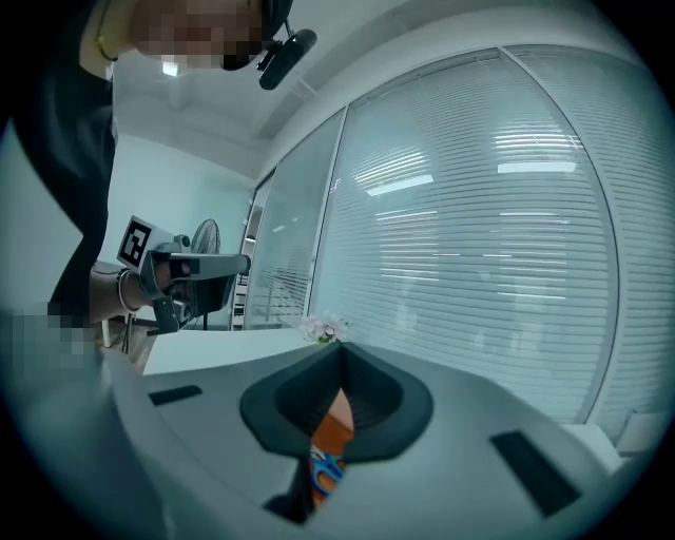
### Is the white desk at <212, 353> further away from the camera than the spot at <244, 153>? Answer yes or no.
no

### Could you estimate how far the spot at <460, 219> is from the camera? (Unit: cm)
39.2

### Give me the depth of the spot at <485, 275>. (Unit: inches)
13.0

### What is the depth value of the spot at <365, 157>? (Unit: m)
0.695

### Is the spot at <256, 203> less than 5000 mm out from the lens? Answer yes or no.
yes

